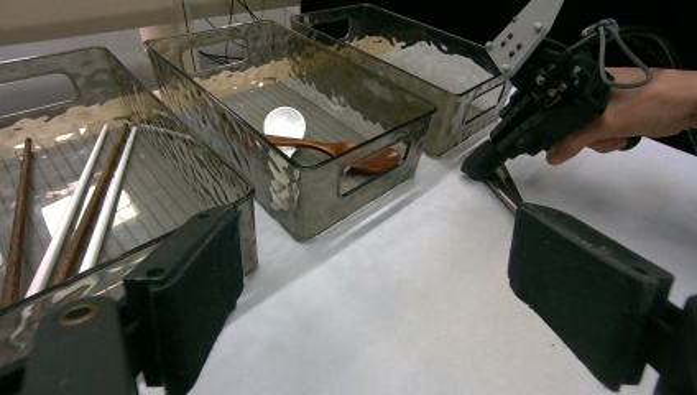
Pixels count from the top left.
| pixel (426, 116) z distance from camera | 0.30 m |
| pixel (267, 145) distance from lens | 0.25 m |
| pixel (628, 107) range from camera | 0.27 m |
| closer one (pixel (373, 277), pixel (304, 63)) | pixel (373, 277) |
